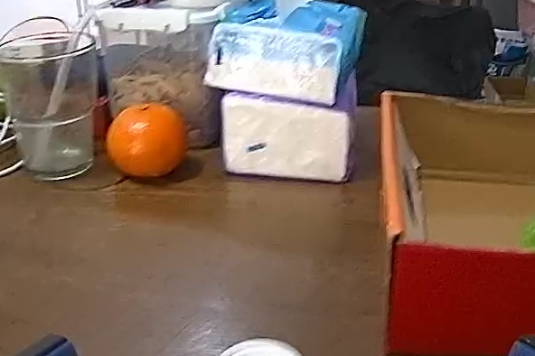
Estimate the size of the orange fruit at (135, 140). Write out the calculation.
Real size ≈ 6.4 cm
Edge pixels: (106, 140), (185, 140)
Size in pixels = 185 − 106 = 79 px
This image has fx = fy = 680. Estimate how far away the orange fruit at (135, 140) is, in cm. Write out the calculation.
Distance = focal length × real size ÷ size in pixels = 680 × 6.4 ÷ 79 = 55.1 cm
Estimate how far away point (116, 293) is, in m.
0.397
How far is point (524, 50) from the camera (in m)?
2.778
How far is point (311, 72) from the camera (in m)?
0.508
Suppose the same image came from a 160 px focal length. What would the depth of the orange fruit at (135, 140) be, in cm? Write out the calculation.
Distance = focal length × real size ÷ size in pixels = 160 × 6.4 ÷ 79 = 13.0 cm
